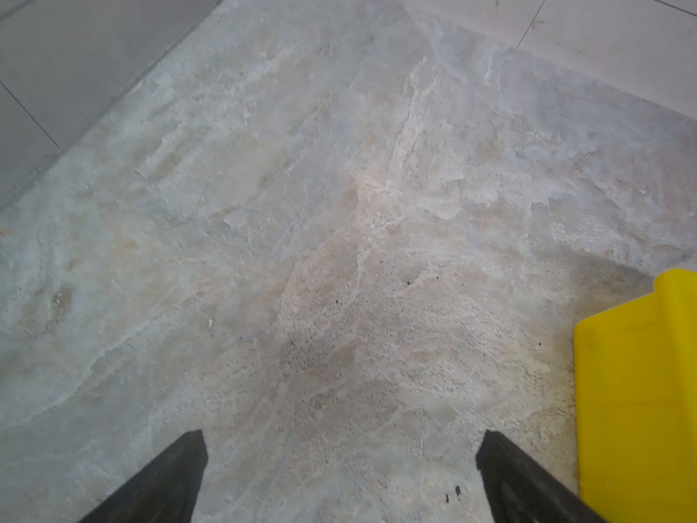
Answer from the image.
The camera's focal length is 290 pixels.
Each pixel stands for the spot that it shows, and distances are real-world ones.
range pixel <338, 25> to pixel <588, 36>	29.6 cm
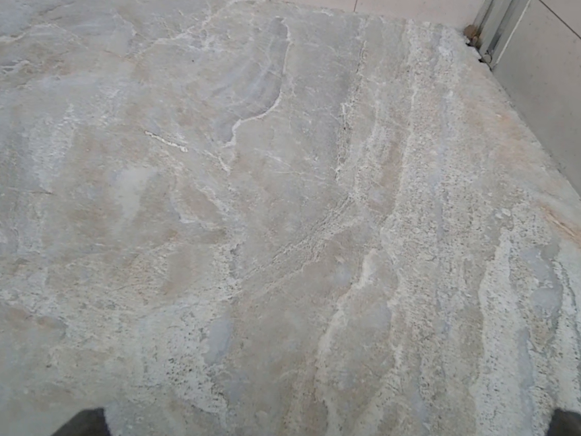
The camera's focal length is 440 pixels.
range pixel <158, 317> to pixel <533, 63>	40.5 cm
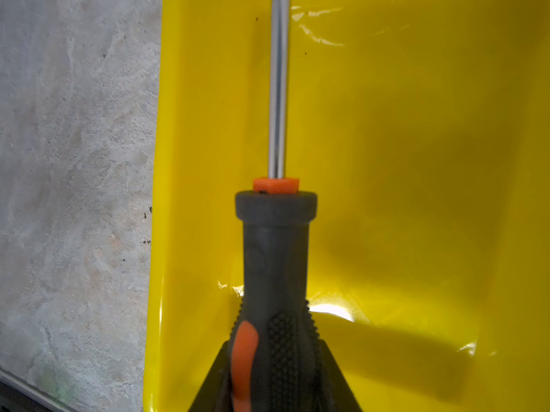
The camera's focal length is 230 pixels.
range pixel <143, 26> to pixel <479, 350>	32.0 cm
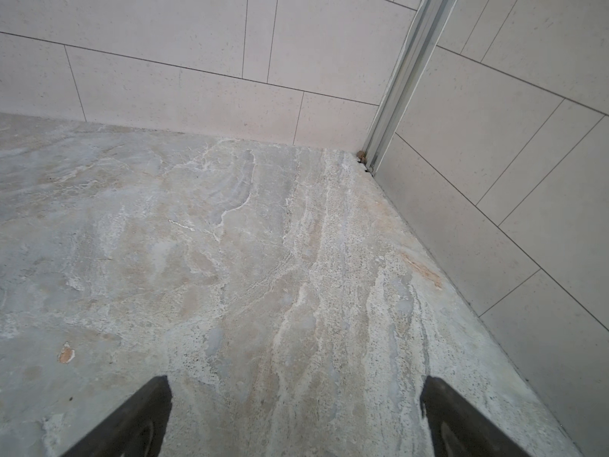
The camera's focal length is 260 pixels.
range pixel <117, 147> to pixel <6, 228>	15.4 cm
